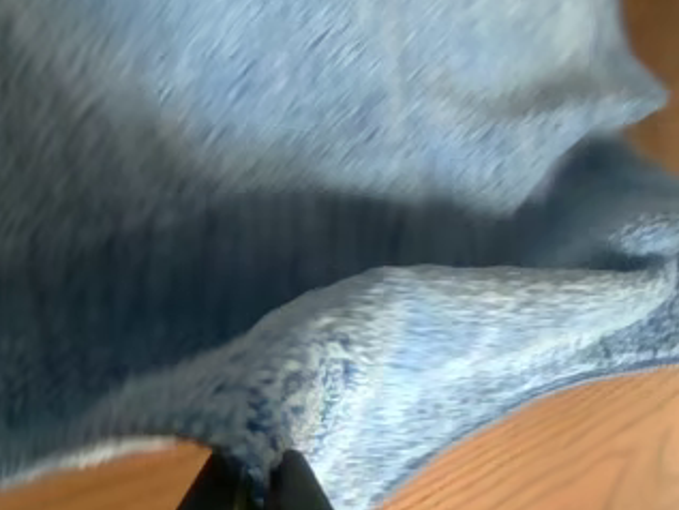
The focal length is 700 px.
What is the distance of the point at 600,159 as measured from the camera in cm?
32.3

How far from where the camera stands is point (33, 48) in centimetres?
12.3

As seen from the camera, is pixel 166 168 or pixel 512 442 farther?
pixel 512 442

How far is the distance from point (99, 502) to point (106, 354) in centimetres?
3.2

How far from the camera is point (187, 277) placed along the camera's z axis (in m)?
0.154

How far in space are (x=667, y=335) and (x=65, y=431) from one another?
23.1cm

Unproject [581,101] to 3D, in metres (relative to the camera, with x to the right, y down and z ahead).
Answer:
(0.102, -0.065, 0.309)

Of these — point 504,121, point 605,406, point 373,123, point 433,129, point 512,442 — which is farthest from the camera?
point 605,406

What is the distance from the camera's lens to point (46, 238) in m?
0.128

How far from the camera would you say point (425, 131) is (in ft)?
0.729

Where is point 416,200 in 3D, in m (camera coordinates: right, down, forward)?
(0.023, -0.017, 0.221)

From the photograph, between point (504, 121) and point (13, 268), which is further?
point (504, 121)

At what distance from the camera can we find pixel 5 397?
0.409 feet

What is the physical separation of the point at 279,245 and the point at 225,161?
27 mm

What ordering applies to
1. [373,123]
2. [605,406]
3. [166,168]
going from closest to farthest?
1. [166,168]
2. [373,123]
3. [605,406]

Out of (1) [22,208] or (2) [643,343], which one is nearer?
(1) [22,208]

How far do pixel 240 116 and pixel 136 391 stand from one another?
0.068 m

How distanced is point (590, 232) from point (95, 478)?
20.1cm

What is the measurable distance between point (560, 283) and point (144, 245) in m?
0.153

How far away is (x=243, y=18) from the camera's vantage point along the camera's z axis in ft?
0.532

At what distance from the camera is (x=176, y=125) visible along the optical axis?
15.0cm

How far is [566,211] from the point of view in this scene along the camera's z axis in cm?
29.0

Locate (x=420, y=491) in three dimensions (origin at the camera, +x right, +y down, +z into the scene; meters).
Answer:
(0.026, 0.080, 0.241)
